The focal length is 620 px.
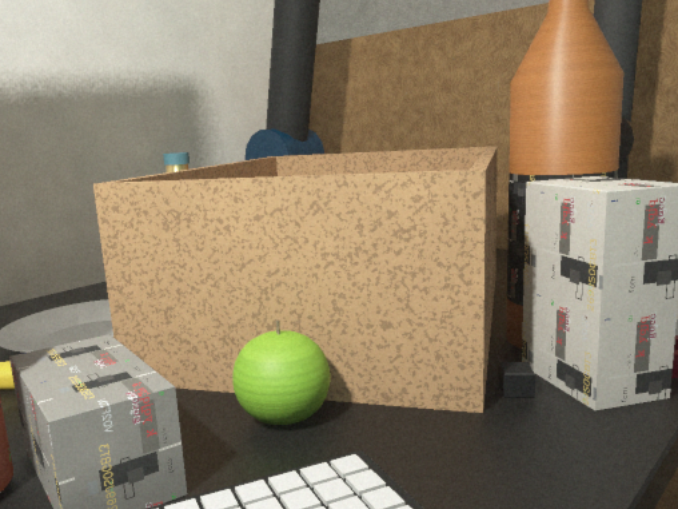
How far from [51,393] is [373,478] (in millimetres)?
183

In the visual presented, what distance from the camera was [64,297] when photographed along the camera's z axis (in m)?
0.83

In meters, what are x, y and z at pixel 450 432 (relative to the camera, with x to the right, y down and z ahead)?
(0.074, 0.119, 0.416)

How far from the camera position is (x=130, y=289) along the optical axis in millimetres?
497

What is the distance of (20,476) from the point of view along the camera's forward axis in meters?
0.38

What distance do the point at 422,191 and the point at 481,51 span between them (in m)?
0.66

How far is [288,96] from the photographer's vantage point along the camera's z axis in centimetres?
96.8

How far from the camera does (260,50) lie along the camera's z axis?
111.9cm

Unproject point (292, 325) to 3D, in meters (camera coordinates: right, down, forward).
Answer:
(-0.035, 0.054, 0.466)

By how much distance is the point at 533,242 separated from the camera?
0.49 m

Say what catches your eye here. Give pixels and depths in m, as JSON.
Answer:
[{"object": "box", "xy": [602, 286], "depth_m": 0.421}]

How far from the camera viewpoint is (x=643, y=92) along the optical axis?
867 mm

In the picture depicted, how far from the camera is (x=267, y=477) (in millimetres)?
341

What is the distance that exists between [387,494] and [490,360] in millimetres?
251

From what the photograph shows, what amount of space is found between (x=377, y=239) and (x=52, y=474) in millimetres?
249
